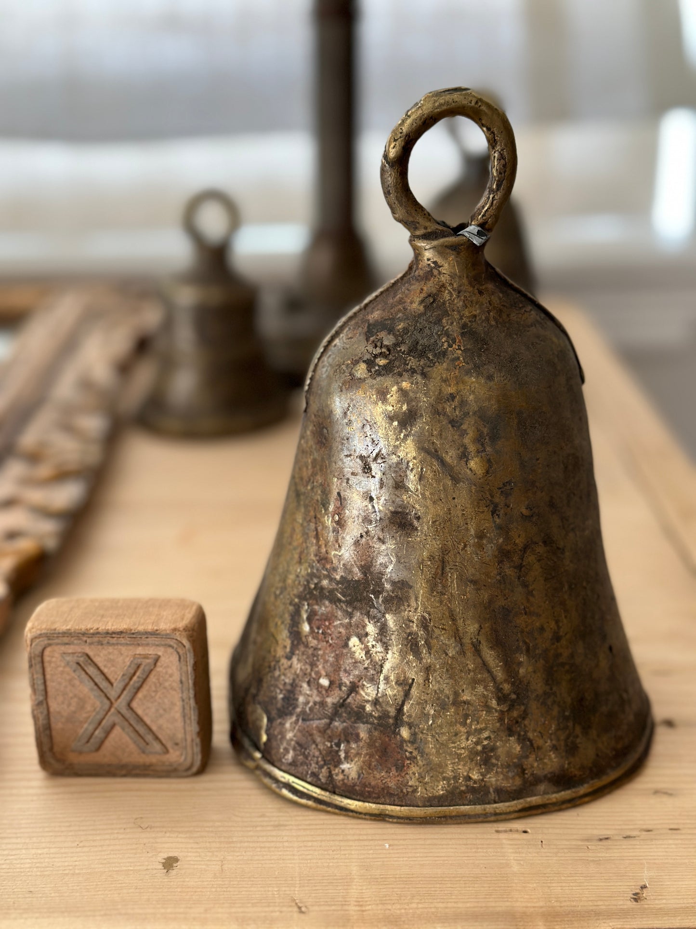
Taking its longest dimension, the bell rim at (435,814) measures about 8.3 centimetres.
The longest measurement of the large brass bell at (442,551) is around 15.5 centimetres.
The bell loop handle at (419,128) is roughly 2.7 centimetres across.
